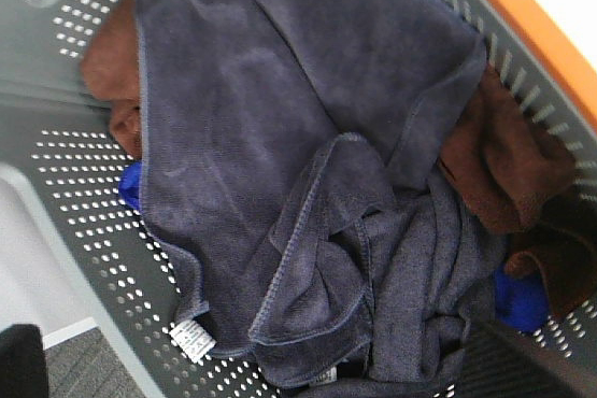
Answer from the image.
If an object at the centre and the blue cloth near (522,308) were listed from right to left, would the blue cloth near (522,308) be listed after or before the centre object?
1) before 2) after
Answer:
1
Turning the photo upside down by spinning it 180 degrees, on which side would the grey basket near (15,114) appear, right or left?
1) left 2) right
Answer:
2
